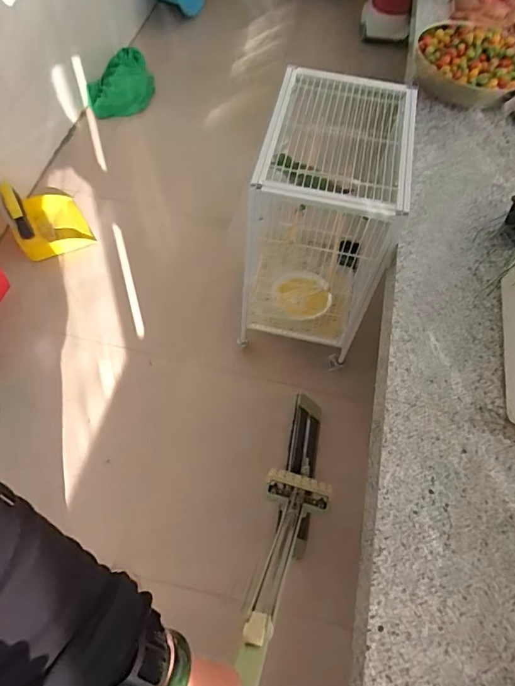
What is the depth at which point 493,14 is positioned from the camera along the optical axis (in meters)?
1.474

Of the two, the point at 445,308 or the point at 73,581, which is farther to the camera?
the point at 445,308

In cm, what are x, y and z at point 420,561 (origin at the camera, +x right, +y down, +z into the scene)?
(23.4, 31.2, 68.0)

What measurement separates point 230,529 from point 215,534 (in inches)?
1.69

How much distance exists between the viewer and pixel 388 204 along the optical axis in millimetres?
939

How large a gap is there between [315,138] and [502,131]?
0.555 m

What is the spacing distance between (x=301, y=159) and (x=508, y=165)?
0.536 meters

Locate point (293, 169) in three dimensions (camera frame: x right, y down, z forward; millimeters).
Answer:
(76, -362, 991)

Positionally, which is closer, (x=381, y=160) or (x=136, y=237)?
(x=381, y=160)

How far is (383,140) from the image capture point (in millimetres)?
1049

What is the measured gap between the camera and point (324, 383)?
151.2 centimetres

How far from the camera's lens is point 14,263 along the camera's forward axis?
1.620m

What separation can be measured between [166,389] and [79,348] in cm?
30.5

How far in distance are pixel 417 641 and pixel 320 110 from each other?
1088mm

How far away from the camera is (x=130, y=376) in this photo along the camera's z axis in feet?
4.883

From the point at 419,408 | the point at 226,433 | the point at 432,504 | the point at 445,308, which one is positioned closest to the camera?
the point at 432,504

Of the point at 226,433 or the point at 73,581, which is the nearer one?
the point at 73,581

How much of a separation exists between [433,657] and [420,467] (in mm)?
252

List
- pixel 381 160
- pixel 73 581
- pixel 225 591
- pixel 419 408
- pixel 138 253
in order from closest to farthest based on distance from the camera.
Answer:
pixel 73 581 → pixel 419 408 → pixel 381 160 → pixel 225 591 → pixel 138 253

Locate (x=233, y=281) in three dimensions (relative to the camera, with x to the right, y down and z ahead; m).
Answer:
(-0.083, -0.210, 1.625)

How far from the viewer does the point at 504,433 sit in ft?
2.584

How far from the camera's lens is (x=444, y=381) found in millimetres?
832

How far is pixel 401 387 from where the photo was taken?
820 mm
